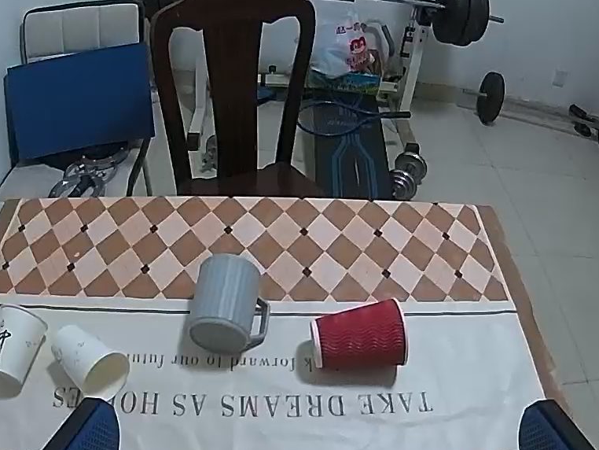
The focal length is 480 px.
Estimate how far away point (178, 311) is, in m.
0.63
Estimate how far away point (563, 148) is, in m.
2.46
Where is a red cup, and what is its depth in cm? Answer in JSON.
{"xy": [367, 335], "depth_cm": 55.7}
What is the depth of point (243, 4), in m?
1.05
